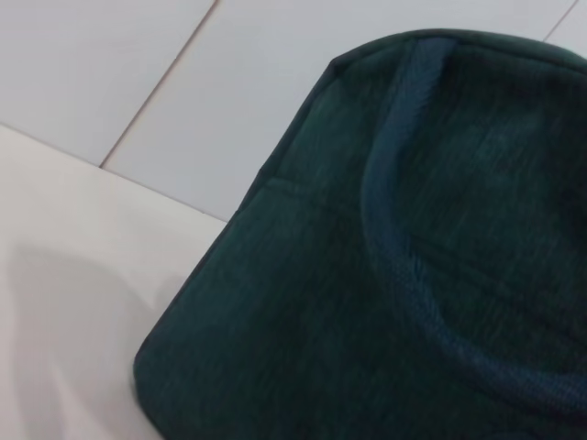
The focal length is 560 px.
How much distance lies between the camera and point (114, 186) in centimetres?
42.6

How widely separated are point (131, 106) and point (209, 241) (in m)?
0.127

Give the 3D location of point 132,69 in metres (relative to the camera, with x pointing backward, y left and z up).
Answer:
(-0.402, 0.111, 0.110)

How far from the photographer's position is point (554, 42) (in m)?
0.670

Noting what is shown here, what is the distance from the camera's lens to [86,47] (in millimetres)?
376

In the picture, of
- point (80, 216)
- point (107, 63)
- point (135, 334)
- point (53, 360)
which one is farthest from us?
point (107, 63)

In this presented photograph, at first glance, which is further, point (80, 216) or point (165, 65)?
point (165, 65)

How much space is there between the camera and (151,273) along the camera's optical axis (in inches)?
13.61

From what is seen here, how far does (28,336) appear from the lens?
0.222m

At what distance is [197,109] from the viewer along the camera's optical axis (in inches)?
17.73

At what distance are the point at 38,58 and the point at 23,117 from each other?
4.3 cm

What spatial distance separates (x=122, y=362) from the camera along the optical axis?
250 mm

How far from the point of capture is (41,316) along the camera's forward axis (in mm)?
239

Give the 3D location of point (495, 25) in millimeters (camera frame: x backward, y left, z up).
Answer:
(-590, -218, 207)

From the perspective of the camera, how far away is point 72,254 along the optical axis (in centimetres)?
30.1

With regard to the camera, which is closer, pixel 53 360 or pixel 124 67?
pixel 53 360

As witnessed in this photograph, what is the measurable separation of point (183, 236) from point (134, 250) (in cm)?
8.4

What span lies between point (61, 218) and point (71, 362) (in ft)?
0.407

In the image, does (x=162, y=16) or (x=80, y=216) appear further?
(x=162, y=16)

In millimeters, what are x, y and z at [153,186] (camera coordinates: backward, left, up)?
(-472, 113, 31)

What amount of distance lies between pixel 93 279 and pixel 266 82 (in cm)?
24.6

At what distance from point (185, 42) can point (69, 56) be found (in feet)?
0.271

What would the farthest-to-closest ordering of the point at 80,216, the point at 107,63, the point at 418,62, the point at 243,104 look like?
1. the point at 243,104
2. the point at 107,63
3. the point at 80,216
4. the point at 418,62
